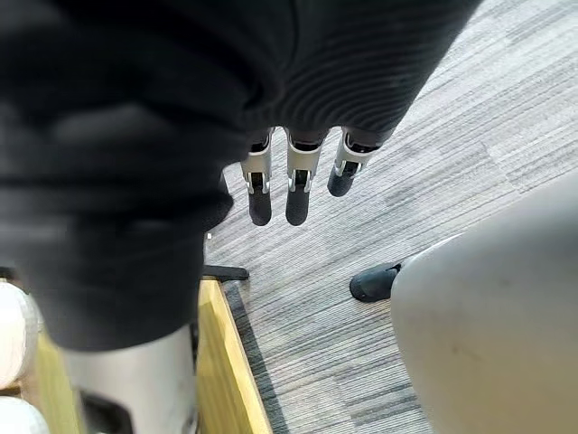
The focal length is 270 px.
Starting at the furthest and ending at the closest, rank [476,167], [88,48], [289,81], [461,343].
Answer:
[476,167], [461,343], [289,81], [88,48]

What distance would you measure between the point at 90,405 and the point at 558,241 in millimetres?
117

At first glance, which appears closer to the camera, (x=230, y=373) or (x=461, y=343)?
(x=461, y=343)

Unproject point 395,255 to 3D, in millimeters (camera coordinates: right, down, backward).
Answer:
(217, 53, -519)

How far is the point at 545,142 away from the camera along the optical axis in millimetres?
451

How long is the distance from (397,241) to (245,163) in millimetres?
457

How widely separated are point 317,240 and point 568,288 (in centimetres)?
51.1

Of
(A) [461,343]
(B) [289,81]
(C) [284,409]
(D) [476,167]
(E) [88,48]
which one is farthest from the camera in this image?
(C) [284,409]

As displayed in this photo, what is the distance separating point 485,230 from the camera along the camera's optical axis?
0.091 meters

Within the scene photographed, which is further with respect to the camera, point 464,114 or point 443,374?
point 464,114

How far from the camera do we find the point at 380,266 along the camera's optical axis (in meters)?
0.518

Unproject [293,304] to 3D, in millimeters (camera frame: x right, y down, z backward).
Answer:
(24, 164, -581)

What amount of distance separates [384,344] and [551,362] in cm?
48.8

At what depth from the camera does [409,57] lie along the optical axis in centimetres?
6.4

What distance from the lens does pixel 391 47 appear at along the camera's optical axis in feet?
0.199

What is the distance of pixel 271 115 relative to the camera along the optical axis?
7.6 cm

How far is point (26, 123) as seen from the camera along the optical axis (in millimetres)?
35

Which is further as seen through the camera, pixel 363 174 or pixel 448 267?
pixel 363 174

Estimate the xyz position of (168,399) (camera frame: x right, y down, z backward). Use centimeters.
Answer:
(-2.6, 3.9, -6.1)

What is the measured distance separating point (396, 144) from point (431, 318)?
517 millimetres

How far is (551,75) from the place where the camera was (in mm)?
459

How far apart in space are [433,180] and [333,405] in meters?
0.470

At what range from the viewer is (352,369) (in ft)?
1.705
